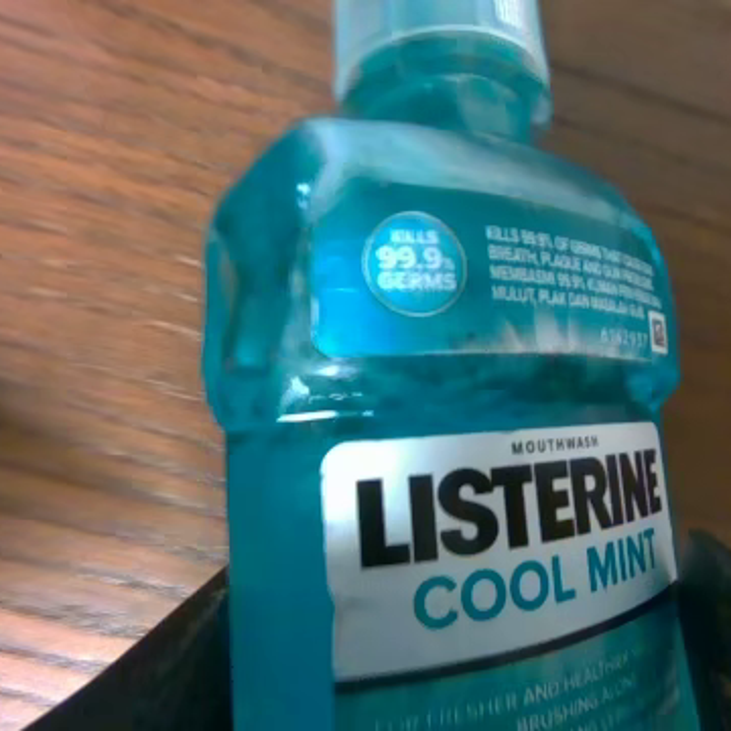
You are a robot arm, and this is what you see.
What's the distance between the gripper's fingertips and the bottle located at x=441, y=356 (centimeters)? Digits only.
4.5
